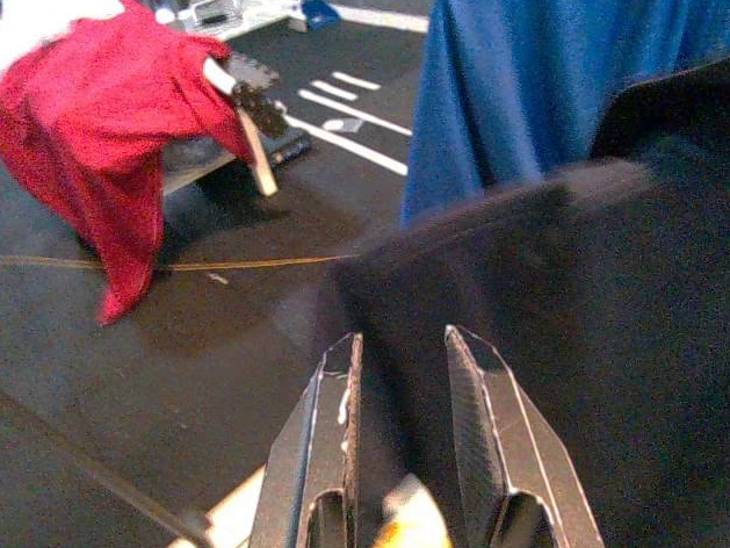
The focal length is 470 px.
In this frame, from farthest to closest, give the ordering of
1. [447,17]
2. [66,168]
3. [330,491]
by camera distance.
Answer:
[66,168], [447,17], [330,491]

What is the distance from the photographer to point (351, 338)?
3.93 inches

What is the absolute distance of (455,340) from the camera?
9.6cm

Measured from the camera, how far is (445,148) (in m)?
0.426

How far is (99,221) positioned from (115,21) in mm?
624

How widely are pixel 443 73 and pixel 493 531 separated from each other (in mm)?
388

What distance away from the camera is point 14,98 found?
127.8cm

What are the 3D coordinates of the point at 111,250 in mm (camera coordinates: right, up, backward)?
(-648, 61, -1195)

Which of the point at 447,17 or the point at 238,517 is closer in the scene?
the point at 447,17

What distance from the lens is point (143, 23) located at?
132.8 cm

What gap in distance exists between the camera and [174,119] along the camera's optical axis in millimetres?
1110

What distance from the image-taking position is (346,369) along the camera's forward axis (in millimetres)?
89

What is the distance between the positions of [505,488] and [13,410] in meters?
0.512

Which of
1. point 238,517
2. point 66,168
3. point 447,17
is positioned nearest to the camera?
point 447,17

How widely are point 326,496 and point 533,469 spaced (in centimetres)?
3.1

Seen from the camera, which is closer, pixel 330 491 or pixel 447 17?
pixel 330 491

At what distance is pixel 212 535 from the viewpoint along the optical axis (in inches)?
32.43

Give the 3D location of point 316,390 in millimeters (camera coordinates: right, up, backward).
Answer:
(-9, -21, -85)

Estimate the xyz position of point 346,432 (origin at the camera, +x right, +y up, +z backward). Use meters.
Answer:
(-0.003, -0.026, -0.075)

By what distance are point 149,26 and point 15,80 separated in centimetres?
39.2

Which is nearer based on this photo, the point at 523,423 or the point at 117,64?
the point at 523,423

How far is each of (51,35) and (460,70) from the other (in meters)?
1.408

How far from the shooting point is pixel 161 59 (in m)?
1.169
